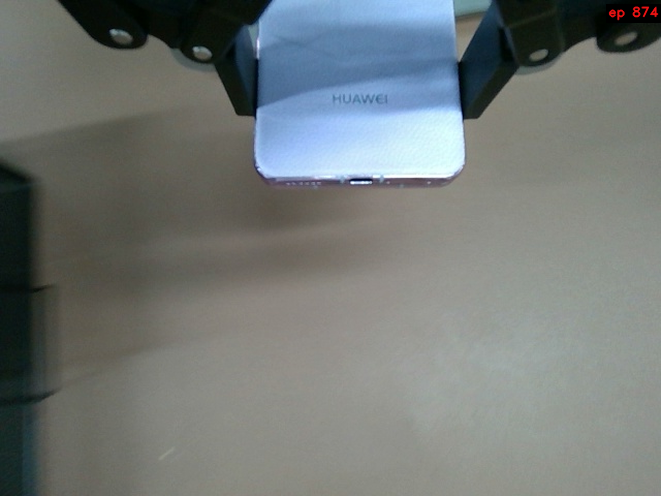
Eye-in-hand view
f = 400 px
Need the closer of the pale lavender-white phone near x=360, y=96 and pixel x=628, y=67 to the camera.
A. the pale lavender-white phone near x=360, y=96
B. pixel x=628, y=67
A
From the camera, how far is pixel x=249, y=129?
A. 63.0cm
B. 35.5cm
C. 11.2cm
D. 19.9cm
B
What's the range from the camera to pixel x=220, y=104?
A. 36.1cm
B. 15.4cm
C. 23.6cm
A
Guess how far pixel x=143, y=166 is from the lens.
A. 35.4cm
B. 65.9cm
A
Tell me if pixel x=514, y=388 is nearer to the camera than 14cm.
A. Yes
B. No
B
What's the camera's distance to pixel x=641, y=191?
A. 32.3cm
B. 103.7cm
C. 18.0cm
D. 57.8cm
A
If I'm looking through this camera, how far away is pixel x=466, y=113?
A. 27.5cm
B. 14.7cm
B
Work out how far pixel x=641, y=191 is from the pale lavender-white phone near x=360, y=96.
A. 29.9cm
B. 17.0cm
A
